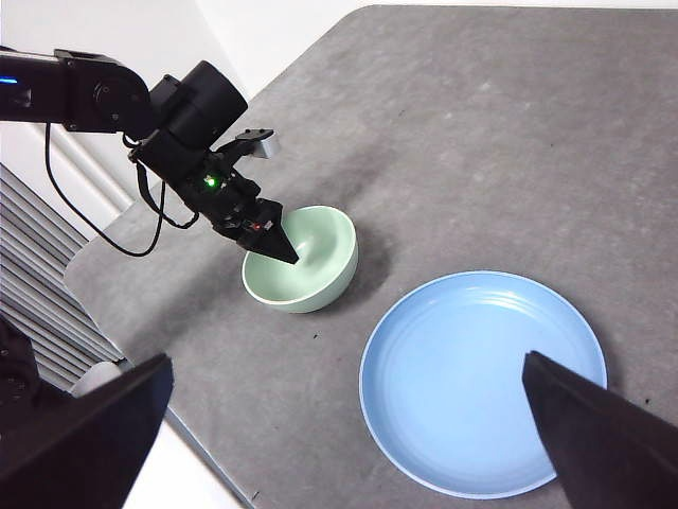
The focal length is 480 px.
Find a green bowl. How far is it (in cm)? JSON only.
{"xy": [321, 232], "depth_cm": 57.3}
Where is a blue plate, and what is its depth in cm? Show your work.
Position in the image: (446, 410)
Endpoints: (420, 481), (533, 281)
Size in the image = sqrt((533 - 420)^2 + (481 - 281)^2) = 230 px
Real size: about 19.7 cm
Distance = focal length * real size / size in the image = 480 * 19.7 / 230 = 41.1 cm
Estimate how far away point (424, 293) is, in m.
0.47
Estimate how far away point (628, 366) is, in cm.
38.1
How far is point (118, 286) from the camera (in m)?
0.68
